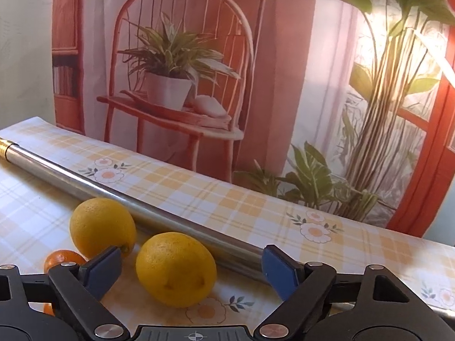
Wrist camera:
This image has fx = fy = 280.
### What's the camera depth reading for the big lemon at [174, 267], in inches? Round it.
7 inches

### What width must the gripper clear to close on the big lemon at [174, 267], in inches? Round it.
2 inches

